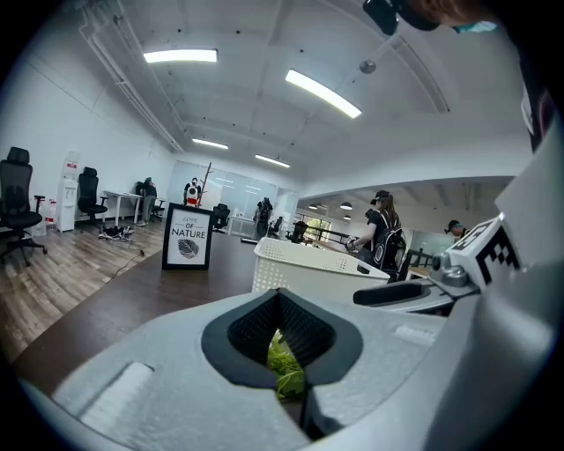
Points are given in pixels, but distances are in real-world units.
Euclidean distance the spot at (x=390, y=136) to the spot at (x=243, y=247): 12 ft.
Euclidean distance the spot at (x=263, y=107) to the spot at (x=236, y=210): 11 ft.
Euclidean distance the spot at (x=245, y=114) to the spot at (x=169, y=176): 12 ft.
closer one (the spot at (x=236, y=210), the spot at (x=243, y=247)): The spot at (x=243, y=247).
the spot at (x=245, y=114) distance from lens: 10 ft.
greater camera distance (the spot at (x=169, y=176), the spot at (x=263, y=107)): The spot at (x=169, y=176).
